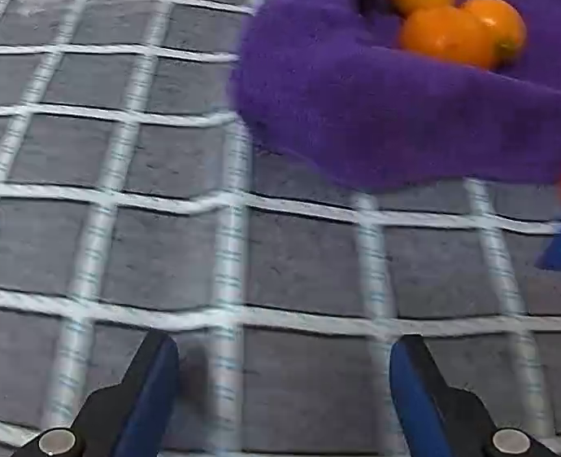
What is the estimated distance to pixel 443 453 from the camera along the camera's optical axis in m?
0.077

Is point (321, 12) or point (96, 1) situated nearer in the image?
point (321, 12)

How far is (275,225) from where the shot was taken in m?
0.149

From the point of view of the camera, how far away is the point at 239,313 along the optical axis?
0.131 meters

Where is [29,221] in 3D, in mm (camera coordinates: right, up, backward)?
(-78, 2, -143)

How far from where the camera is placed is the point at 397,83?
0.467 ft

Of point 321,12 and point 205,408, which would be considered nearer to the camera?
point 205,408

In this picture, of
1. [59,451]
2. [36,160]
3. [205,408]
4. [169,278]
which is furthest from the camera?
[36,160]

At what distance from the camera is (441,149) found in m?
0.158

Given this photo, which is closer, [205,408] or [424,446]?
[424,446]

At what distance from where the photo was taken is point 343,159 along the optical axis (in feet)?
0.500

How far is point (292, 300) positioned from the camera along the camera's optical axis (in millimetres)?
135

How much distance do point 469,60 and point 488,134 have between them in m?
0.040

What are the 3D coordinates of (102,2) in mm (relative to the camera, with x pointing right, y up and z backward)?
(-85, 107, -212)

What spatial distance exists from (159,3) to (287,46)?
0.109 m

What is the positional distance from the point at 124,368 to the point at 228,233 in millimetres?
49

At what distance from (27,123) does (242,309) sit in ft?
0.362

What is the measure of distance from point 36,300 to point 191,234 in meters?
0.049

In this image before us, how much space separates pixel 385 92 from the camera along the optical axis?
0.142 meters

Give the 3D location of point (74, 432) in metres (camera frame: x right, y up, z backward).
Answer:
(-0.035, -0.035, -0.076)

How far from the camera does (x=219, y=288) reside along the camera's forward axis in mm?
135

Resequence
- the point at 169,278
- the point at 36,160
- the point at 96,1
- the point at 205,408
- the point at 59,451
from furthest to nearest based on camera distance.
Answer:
the point at 96,1 → the point at 36,160 → the point at 169,278 → the point at 205,408 → the point at 59,451

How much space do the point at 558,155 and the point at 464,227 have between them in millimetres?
49
